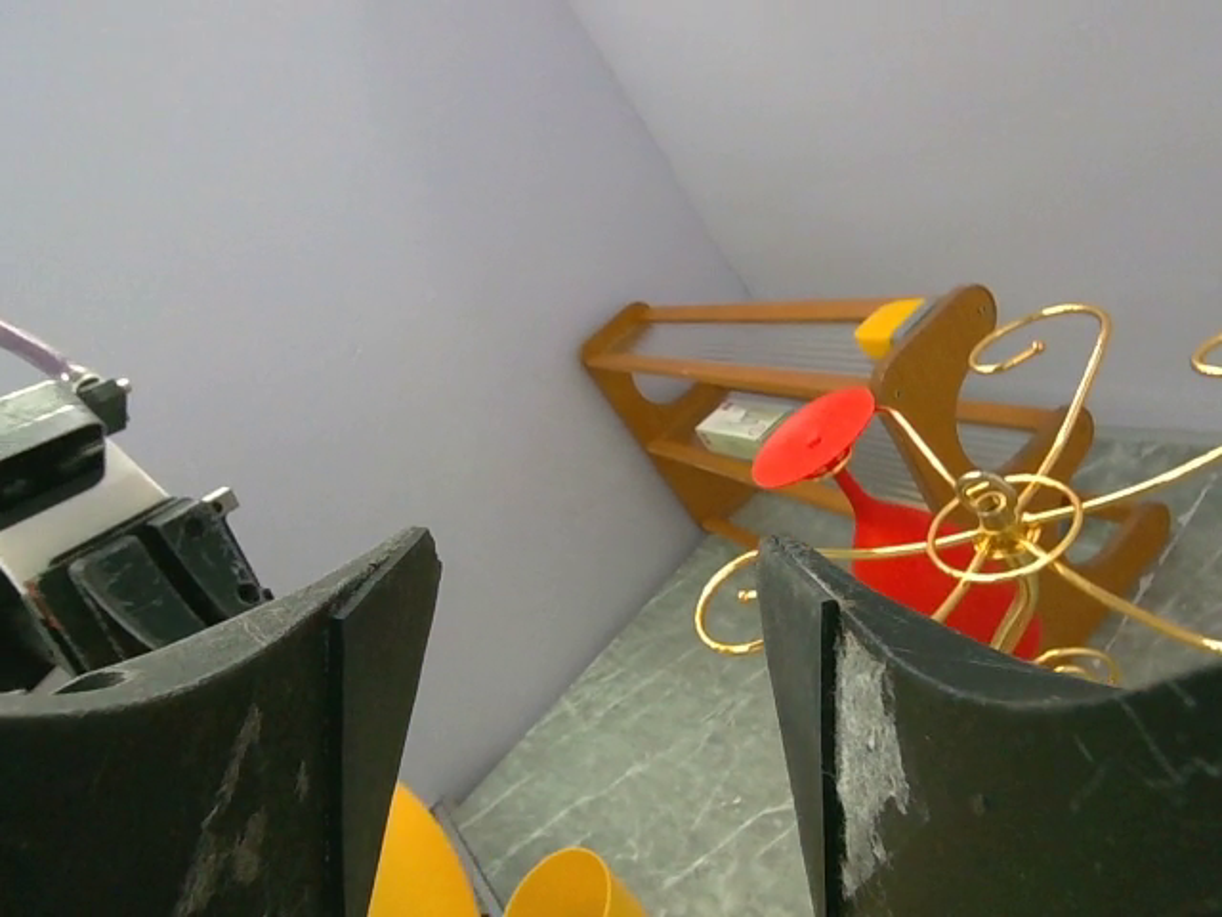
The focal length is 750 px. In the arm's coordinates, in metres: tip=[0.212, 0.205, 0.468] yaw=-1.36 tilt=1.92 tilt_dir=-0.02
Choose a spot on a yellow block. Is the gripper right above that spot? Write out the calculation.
Yellow block: at (875, 333)
Where the gripper would land: below the picture
Gap right in the picture ≈ 0.104 m
Gap up in the picture ≈ 0.351 m
Picture right, in the arm's axes = (cos(yaw), sin(yaw)) = (cos(-1.36), sin(-1.36)) = (0.209, -0.978)
Picture up, in the arm's axes = (-sin(yaw), cos(yaw)) = (0.978, 0.209)
Move = gap right · picture right + gap up · picture up = 0.104 · (0.209, -0.978) + 0.351 · (0.978, 0.209) = (0.365, -0.028) m
Goal = tip + move = (0.212, 0.205) + (0.365, -0.028) = (0.577, 0.177) m
Length of the move = √(0.365² + (-0.028)²) = 0.366 m
Lined up (within 0.02 m)? 0.366 ≥ 0.02, so no
